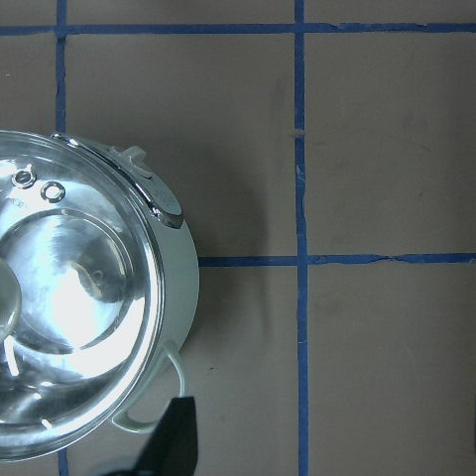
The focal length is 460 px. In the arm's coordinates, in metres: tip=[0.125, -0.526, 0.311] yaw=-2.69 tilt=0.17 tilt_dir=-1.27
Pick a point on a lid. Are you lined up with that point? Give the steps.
Lid: at (70, 278)
Spot straight below the gripper: (304, 312)
Gap right in the image ≈ -0.205 m
Gap up in the image ≈ 0.042 m
Image right, in the arm's axes = (cos(yaw), sin(yaw)) = (cos(-2.69), sin(-2.69)) = (-0.900, -0.436)
Image up, in the arm's axes = (-sin(yaw), cos(yaw)) = (0.436, -0.900)
Move = gap right * image right + gap up * image up = -0.205 * (-0.900, -0.436) + 0.042 * (0.436, -0.900) = (0.203, 0.052) m
Target = tip + move = (0.125, -0.526) + (0.203, 0.052) = (0.328, -0.474) m
Distance to move = sqrt(0.203^2 + 0.052^2) = 0.210 m
Lined up (within 0.02 m)? 0.210 >= 0.02, so no
